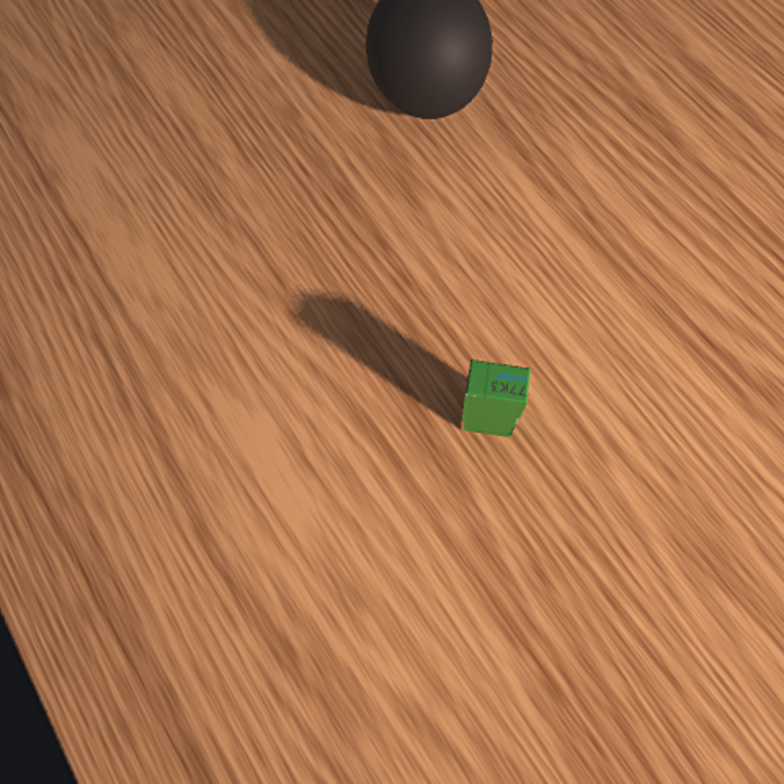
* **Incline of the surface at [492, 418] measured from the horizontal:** 90°
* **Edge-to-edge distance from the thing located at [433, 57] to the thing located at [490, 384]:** 15.1 centimeters
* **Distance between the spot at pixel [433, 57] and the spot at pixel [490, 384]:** 16.9 centimeters
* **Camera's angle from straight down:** 19°
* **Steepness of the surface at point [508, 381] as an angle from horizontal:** 0°
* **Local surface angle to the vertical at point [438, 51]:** 40°
